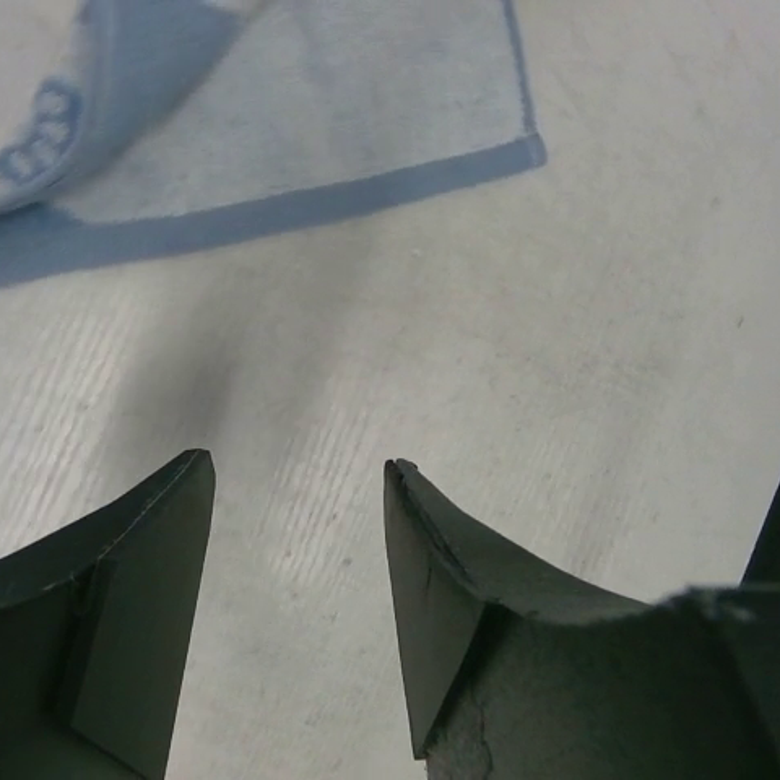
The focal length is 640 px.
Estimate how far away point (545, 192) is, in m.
0.274
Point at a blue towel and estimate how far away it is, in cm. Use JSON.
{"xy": [195, 122], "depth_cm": 23.7}
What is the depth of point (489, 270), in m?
0.270
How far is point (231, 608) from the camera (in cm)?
25.4
